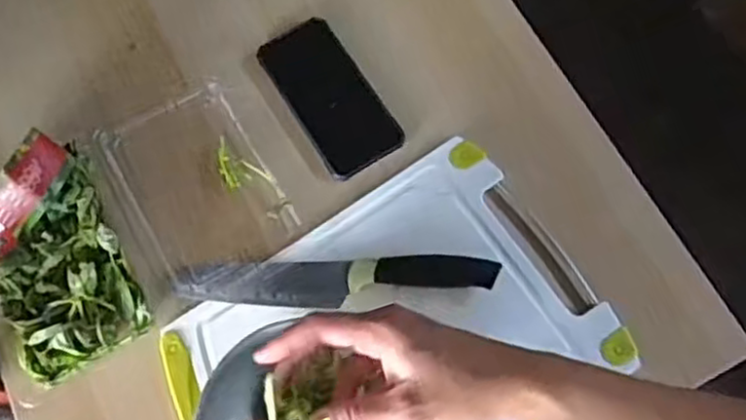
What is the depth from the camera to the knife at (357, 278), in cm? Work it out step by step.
Edges: (174, 287), (498, 277)
Actual size parallel to the image plane ≈ 28.7 cm
Size in pixels = √((498 − 174)² + (287 − 277)²) = 324 px
Focal length ≈ 700 px
Distance = focal length × actual size ÷ size in pixels = 700 × 28.7 ÷ 324 = 62.0 cm
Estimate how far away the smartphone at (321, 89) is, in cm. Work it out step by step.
Edges: (287, 29), (374, 164)
Actual size parallel to the image plane ≈ 15.9 cm
Size in pixels = √((374 − 287)² + (164 − 29)²) = 161 px
Distance = focal length × actual size ÷ size in pixels = 700 × 15.9 ÷ 161 = 69.1 cm
